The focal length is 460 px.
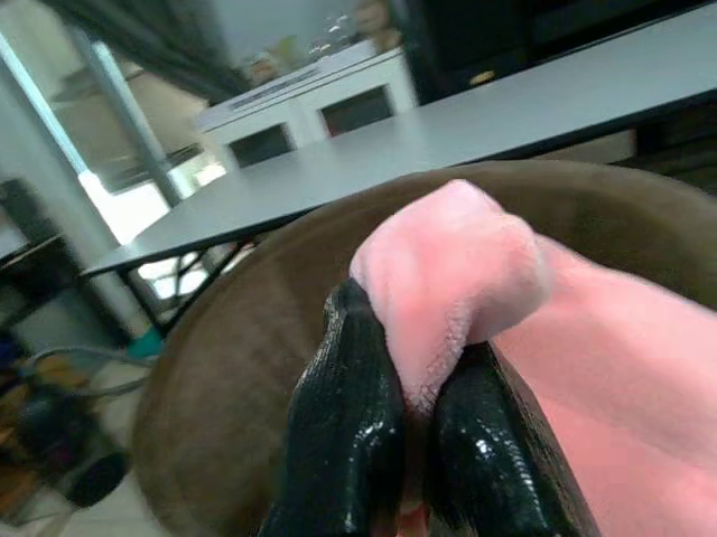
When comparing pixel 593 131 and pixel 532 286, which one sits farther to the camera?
pixel 593 131

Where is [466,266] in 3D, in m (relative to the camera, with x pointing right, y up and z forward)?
(0.015, 0.000, 0.063)

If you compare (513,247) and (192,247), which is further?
(192,247)

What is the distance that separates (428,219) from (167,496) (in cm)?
67.9

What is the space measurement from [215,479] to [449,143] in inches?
27.19

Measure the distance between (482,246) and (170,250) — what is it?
100.2cm

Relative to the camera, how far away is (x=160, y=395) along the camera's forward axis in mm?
639

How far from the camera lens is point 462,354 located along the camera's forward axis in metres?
0.065

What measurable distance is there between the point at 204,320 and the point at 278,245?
0.167 metres

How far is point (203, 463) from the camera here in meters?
0.626

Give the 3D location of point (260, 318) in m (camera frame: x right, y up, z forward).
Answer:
(-0.157, -0.079, 0.705)

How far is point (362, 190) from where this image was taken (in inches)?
30.30

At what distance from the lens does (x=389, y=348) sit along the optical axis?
0.214ft

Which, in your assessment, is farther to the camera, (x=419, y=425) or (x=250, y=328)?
(x=250, y=328)

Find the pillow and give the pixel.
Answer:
(528,326)

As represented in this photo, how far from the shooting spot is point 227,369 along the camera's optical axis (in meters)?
0.670

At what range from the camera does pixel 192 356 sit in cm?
66.3

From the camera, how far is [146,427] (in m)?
0.625
